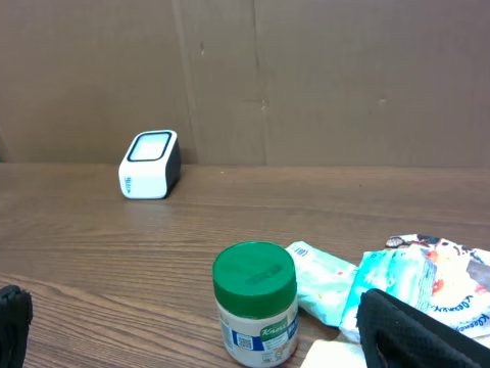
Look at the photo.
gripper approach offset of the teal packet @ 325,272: 18.8 centimetres
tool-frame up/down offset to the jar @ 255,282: Down 9.9 centimetres
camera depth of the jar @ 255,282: 24.6 centimetres
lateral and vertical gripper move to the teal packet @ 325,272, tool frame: Right 12.1 centimetres, down 14.4 centimetres
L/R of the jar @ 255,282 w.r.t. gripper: Right
